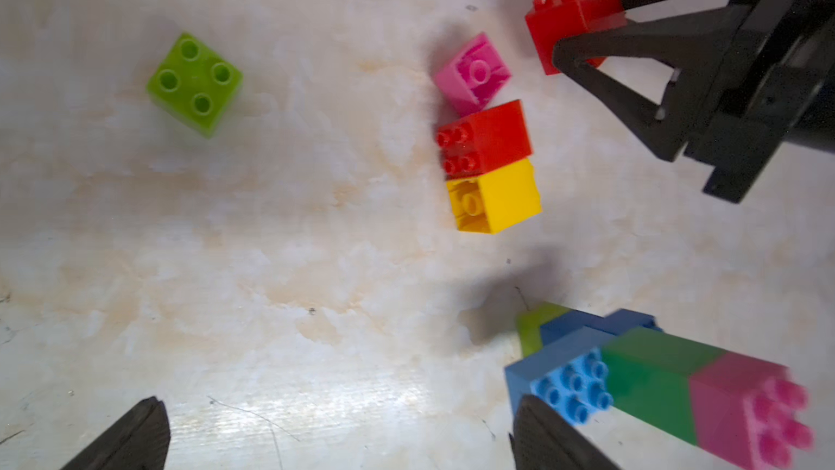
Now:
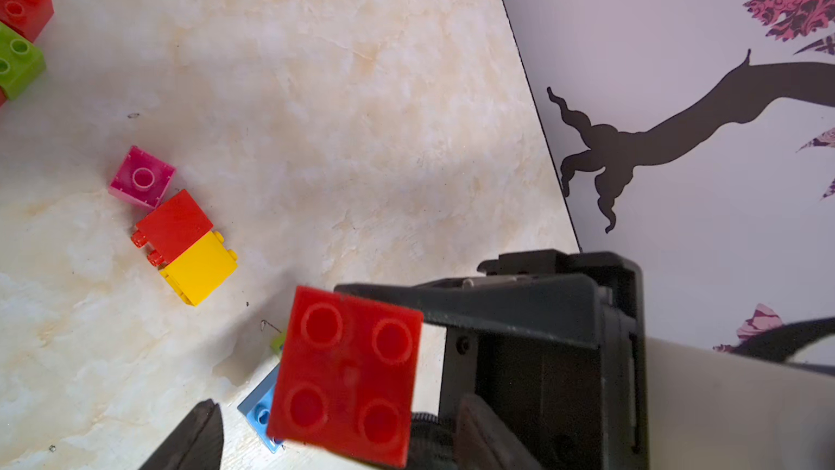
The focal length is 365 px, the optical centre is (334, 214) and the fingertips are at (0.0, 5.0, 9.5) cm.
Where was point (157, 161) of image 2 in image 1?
[498, 59]
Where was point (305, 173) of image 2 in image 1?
[604, 145]
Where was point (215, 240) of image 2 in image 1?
[528, 171]
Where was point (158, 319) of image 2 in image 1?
[430, 232]
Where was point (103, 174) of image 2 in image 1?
[429, 57]
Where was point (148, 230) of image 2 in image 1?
[478, 127]
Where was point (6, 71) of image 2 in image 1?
out of view
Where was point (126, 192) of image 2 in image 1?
[463, 79]
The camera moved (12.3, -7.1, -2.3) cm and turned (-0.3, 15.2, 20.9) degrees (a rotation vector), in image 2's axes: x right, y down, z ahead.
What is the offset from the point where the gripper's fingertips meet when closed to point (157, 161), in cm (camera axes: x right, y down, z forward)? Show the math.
In image 1: (498, 59)
Lens distortion: small
With the camera's turn undone = (498, 59) rotated by (0.3, -15.2, -20.9) degrees = (333, 37)
Shift in x = 333 − 157 = 176 px
Pixels from centre = 333 − 334 = -1 px
Depth = (focal length × move right − pixels from centre × move ahead) / shift = (365 × 12.3 − (-1) × (-2.3)) / 176 = (4489.5 − 2.3) / 176 = 4487.2 / 176 = 25.5 cm
Right of the camera ≈ -12.4 cm
Down from the camera ≈ -3.5 cm
Offset = (right, down, depth) − fingertips = (-12.4, -3.5, 25.5) − (0.0, 5.0, 9.5) = (-12.4, -8.5, 16.0) cm
If I closed now, would that point be between the fingertips? no
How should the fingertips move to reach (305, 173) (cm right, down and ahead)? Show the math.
In image 1: (604, 145)
Lens distortion: small
With the camera's turn undone = (604, 145) rotated by (0.3, -15.2, -20.9) degrees = (443, 88)
Shift in x = 443 − 305 = 138 px
Pixels from centre = 443 − 334 = 109 px
Depth = (focal length × move right − pixels from centre × move ahead) / shift = (365 × 12.3 − 109 × (-2.3)) / 138 = (4489.5 − (-250.7)) / 138 = 4740.2 / 138 = 34.3 cm
Right of the camera ≈ -2.7 cm
Down from the camera ≈ -3.6 cm
Offset = (right, down, depth) − fingertips = (-2.7, -3.6, 34.3) − (0.0, 5.0, 9.5) = (-2.7, -8.6, 24.8) cm
If I closed now, would that point be between the fingertips? no
